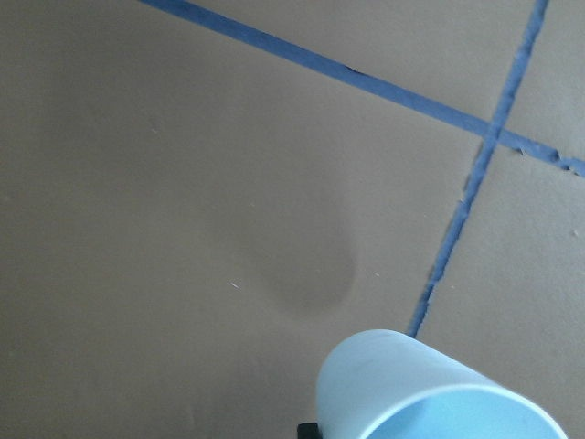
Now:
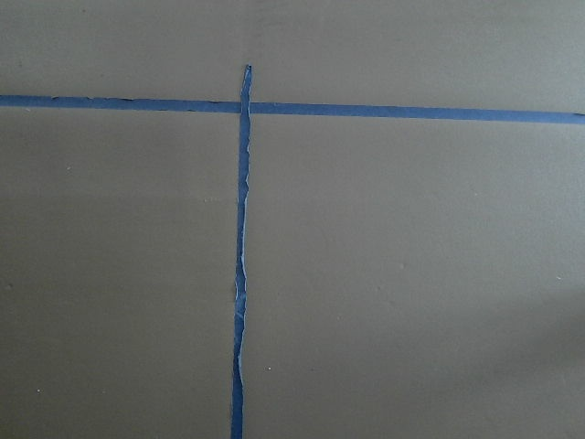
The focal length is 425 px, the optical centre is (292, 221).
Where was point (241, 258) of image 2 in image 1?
out of view
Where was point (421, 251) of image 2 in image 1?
[46, 185]
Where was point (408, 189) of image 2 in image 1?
[52, 88]
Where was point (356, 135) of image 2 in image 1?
out of view
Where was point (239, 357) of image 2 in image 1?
out of view
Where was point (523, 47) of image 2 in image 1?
out of view
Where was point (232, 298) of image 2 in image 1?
out of view
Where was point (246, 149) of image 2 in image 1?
out of view
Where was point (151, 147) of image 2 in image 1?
out of view
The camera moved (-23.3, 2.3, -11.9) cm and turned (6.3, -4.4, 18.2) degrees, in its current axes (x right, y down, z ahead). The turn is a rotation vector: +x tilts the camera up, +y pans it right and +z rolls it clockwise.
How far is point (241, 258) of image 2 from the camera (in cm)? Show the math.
In image 1: out of view, so can't triangulate
Depth by eye ≈ 36.8 cm
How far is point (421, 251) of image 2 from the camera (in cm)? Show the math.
In image 1: (46, 185)
Lens distortion: small
Without the rotation = (46, 185) rotated by (-6.3, 4.4, -18.2) degrees = (94, 302)
Shift in x = 94 − 421 = -327 px
Pixels from centre = 94 − 292 = -198 px
Depth = (focal length × move right − pixels from centre × move ahead) / shift = (425 × (-23.3) − (-198) × (-11.9)) / (-327) = (-9902.5 − 2356.2) / (-327) = -12258.7 / (-327) = 37.5 cm
